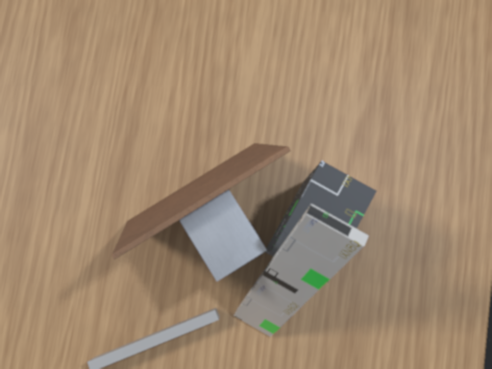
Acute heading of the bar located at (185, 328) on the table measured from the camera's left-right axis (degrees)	22
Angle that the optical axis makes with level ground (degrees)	83
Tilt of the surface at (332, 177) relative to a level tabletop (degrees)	0
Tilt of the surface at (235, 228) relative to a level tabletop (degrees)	0
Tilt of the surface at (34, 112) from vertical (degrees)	90
